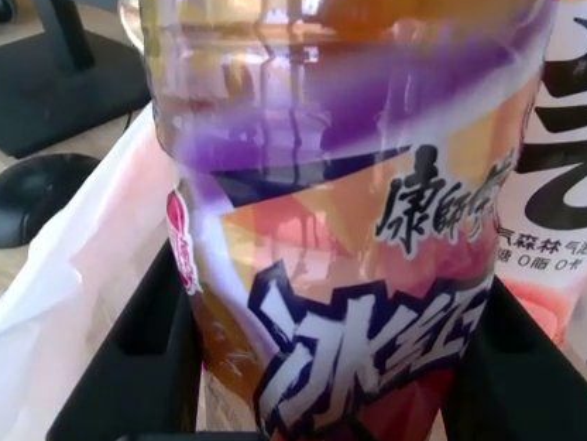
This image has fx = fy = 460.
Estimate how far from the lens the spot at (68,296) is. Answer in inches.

7in

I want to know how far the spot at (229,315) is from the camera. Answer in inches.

3in

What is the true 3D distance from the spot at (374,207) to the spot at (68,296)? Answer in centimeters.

15cm

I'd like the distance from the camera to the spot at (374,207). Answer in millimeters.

63mm

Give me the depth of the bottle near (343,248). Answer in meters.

0.06m

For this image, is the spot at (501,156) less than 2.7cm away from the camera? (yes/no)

no

